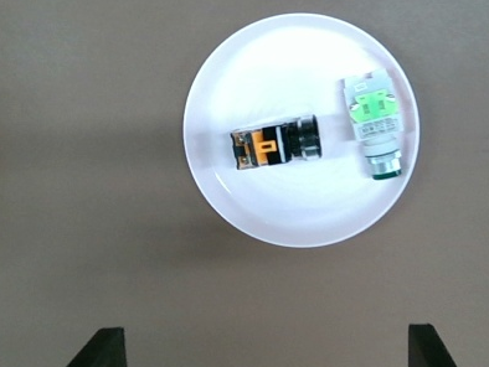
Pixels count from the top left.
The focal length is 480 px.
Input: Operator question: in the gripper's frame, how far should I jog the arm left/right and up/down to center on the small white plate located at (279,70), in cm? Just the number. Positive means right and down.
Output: [-0.1, -10.5]
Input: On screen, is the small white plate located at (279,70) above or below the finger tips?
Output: above
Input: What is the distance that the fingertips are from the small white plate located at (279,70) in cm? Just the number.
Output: 25.4
